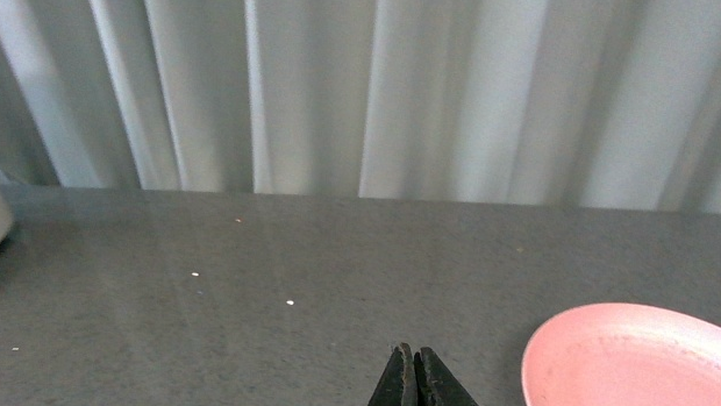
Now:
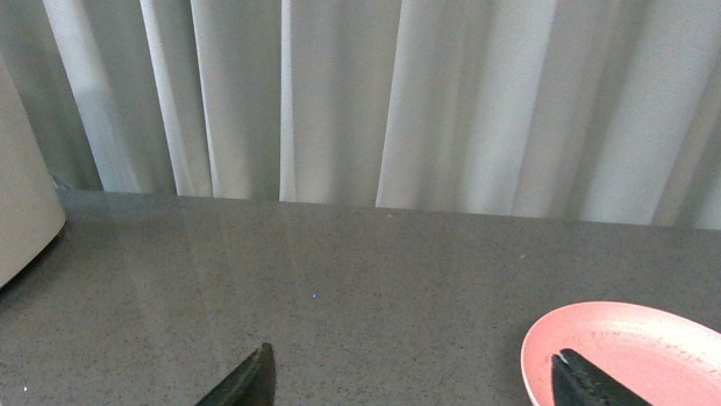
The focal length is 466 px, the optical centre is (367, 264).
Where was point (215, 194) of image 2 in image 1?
[183, 187]
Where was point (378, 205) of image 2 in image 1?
[361, 194]
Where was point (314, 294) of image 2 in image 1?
[290, 301]
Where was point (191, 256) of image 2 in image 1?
[155, 259]
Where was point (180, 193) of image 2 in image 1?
[145, 186]
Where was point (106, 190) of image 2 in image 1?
[62, 183]
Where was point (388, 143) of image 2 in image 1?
[370, 128]
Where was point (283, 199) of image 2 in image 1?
[257, 190]
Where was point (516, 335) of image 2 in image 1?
[516, 343]
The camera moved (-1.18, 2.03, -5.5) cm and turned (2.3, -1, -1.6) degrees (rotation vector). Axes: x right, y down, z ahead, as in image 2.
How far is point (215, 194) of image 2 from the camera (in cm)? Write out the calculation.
In image 1: (183, 187)
Lens distortion: small
With the camera's turn undone = (183, 187) rotated by (-2.3, 1, 1.6) degrees = (195, 202)
Disparity in x = 195 − 215 = -20 px
Pixels from centre = 195 − 367 = -172 px
Depth = (focal length × move right − pixels from centre × move ahead) / disparity = (466 × (-1.18) − (-172) × (-5.5)) / (-20) = (-549.88 − 946) / (-20) = -1495.88 / (-20) = 74.8 cm
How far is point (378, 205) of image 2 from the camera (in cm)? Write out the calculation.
In image 1: (361, 194)
Lens distortion: small
With the camera's turn undone = (361, 194) rotated by (-2.3, 1, 1.6) degrees = (371, 213)
Disparity in y = 213 − 205 = 8 px, too small to triangulate
Depth ≈ 72.9 cm
